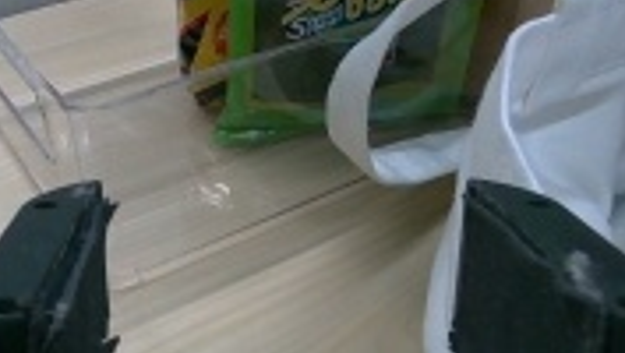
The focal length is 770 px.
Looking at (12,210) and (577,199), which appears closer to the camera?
(577,199)

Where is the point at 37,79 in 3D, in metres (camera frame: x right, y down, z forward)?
(-0.095, -0.033, 0.255)

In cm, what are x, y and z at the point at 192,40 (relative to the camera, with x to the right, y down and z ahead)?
(-5.7, -6.4, 35.7)

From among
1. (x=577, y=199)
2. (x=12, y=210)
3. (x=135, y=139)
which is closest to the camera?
(x=577, y=199)

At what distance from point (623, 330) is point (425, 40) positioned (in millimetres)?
259

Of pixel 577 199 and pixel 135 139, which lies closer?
pixel 577 199

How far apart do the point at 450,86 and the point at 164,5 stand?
21.8 cm

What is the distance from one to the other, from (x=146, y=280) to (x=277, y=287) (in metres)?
0.050

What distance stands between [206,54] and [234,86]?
0.101 metres

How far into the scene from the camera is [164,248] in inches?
11.86

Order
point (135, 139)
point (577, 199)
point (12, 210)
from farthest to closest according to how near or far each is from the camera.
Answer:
point (12, 210) > point (135, 139) > point (577, 199)

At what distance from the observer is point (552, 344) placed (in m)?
0.083

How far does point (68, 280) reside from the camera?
0.077 m

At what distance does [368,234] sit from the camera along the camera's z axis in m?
0.316

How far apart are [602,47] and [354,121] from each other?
73 mm

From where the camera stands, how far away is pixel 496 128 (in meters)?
0.146

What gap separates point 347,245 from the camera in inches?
12.20

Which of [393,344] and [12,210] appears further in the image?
[12,210]

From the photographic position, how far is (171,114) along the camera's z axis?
0.832 ft

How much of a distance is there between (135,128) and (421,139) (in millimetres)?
130

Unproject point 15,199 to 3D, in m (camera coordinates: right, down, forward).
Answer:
(-0.130, 0.010, 0.322)

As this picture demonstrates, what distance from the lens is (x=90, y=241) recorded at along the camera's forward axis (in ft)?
0.280

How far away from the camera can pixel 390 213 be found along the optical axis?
12.86 inches
